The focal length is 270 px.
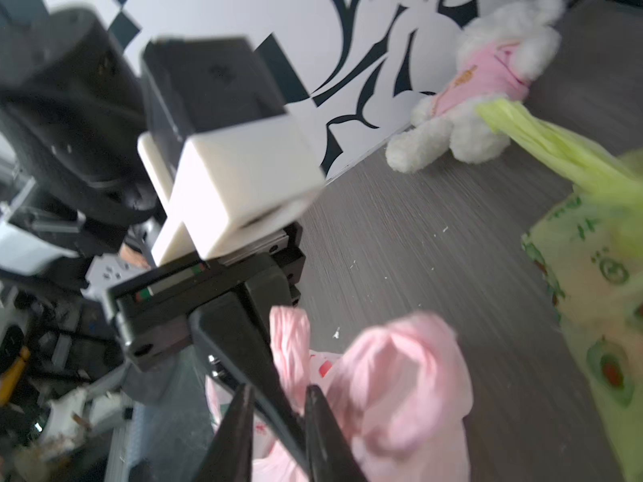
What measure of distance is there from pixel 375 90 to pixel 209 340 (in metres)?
0.616

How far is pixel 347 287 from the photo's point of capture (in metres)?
0.513

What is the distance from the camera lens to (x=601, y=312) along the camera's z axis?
0.227 meters

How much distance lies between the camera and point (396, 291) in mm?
464

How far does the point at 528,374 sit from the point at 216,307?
38.9cm

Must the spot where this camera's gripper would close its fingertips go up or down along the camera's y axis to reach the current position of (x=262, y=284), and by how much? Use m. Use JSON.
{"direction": "up", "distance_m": 0.032}

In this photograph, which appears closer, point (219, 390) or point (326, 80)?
point (219, 390)

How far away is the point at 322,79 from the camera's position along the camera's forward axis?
0.548 m

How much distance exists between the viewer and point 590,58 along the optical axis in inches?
18.95

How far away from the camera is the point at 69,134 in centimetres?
10.5

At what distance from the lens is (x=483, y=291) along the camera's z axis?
40.6 centimetres

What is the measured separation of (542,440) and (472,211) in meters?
0.279

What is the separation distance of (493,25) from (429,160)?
8.26 inches

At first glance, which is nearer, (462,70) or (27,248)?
(27,248)

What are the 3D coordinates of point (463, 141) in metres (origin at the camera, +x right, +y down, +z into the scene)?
(0.183, -0.122, 0.386)

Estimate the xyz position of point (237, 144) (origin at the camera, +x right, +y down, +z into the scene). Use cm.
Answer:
(-1.9, -2.0, 5.9)

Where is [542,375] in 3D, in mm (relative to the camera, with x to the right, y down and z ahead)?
(248, 143, 344)

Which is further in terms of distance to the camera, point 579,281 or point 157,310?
point 579,281

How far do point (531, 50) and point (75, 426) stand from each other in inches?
49.46

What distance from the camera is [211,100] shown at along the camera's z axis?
0.059 m

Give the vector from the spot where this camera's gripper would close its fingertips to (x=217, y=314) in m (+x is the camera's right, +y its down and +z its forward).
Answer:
(-0.033, -0.022, 0.018)

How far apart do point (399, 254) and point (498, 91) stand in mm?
258

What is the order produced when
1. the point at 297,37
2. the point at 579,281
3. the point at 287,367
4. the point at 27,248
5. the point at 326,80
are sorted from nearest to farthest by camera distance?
the point at 287,367 → the point at 579,281 → the point at 27,248 → the point at 297,37 → the point at 326,80

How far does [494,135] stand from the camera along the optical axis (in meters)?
0.362

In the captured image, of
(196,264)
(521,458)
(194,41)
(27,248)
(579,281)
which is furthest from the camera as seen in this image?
(521,458)

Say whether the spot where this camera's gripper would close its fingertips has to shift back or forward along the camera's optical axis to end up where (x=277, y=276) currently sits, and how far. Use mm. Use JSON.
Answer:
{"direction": "forward", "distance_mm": 36}

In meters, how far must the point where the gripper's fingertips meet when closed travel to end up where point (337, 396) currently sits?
0.021
